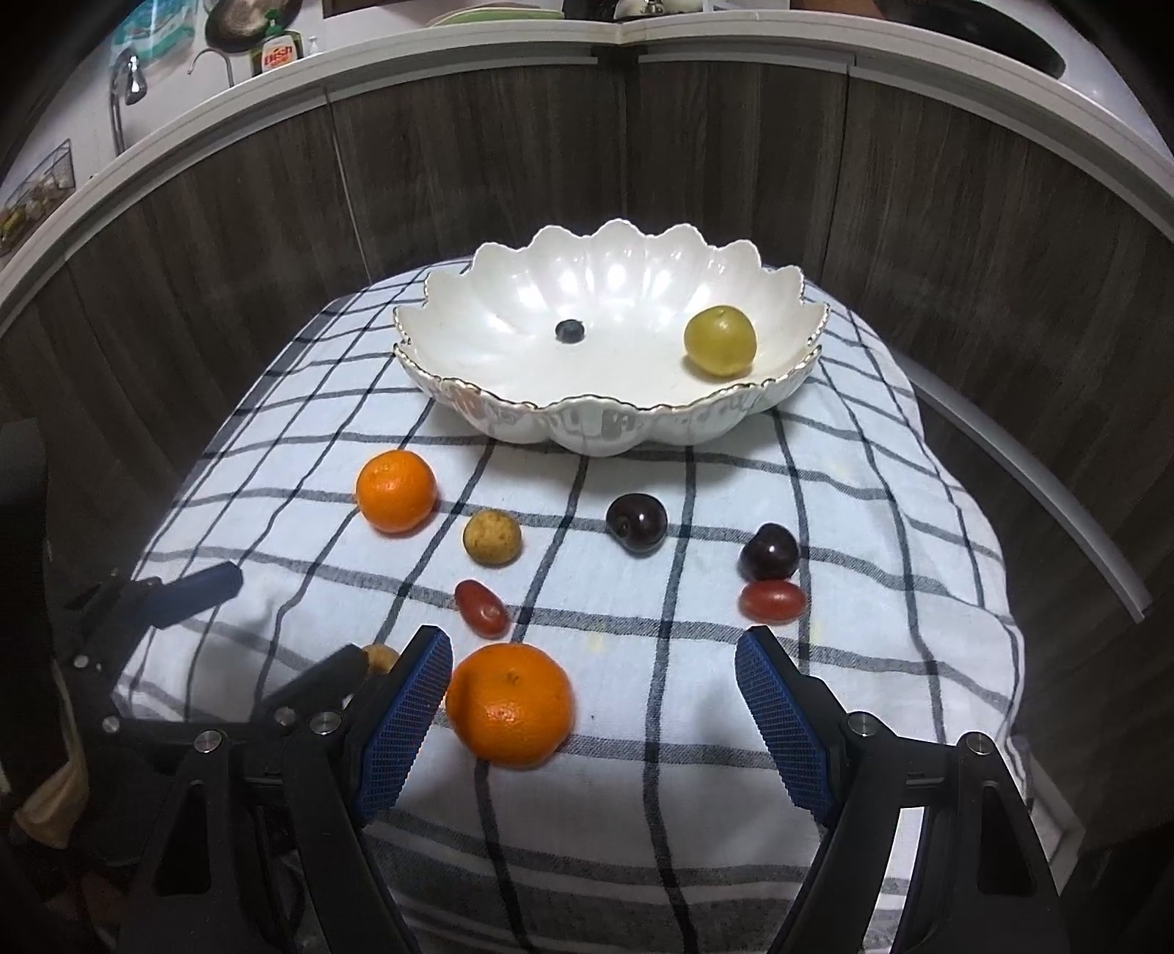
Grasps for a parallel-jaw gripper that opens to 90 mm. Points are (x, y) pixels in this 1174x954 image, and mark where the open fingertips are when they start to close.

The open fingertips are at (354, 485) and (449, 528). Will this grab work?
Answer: Yes

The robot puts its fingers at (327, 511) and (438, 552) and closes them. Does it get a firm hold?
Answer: No

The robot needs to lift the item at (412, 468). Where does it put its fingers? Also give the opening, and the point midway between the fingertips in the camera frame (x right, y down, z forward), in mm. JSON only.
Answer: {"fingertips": [[354, 480], [458, 525]], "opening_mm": 82, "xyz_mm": [-103, -2, 227]}

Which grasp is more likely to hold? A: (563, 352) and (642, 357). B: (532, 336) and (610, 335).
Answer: B

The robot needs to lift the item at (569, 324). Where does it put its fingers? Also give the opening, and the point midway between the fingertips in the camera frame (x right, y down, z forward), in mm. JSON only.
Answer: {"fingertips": [[536, 333], [608, 338]], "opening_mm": 58, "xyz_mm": [-17, -129, 330]}

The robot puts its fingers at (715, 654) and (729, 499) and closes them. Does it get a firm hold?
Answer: No

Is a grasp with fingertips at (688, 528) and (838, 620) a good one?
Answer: No

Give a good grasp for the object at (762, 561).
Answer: [[759, 660], [763, 504]]

